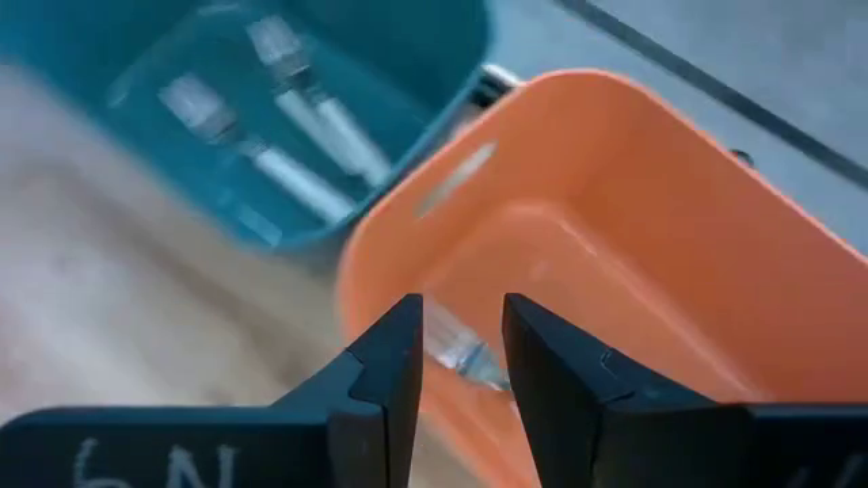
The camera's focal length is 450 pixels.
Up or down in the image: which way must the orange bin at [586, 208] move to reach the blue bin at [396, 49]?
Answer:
up
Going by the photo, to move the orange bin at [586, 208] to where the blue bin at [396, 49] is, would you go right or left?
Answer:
left
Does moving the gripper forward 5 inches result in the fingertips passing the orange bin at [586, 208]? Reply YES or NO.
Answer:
NO
